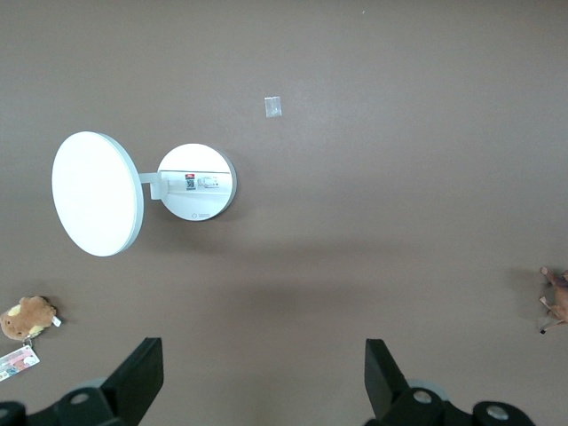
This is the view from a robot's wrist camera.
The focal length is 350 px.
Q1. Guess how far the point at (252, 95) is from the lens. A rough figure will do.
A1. roughly 532 mm

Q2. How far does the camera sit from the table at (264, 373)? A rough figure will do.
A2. roughly 593 mm

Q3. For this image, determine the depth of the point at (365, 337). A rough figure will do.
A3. roughly 578 mm

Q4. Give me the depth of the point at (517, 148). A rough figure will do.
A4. roughly 529 mm

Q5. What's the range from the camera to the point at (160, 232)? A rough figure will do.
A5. roughly 567 mm

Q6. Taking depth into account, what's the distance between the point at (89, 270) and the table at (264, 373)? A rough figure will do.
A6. roughly 347 mm

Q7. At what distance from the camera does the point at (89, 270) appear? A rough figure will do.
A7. roughly 581 mm

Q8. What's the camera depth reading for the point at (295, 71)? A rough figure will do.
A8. roughly 525 mm

